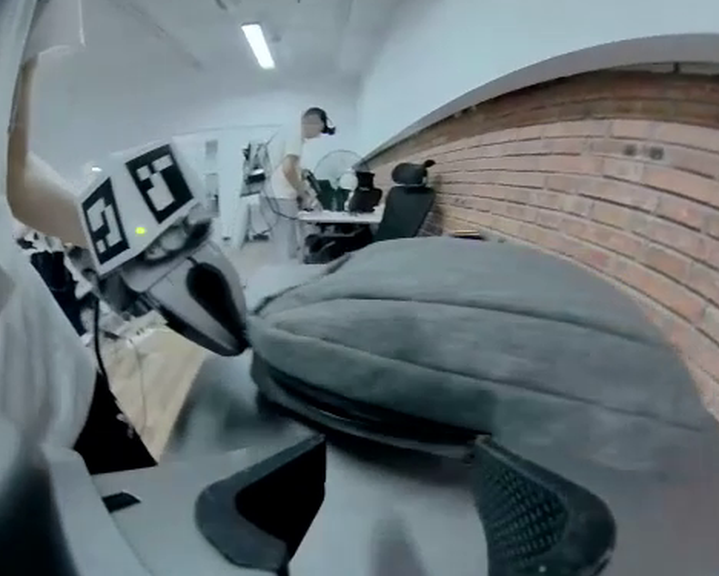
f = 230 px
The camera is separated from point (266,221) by 1707 millimetres.
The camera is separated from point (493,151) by 816 millimetres.
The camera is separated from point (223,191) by 3804 millimetres.
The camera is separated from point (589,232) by 438 millimetres.
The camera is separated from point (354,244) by 1895 millimetres.
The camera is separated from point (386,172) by 2360 millimetres.
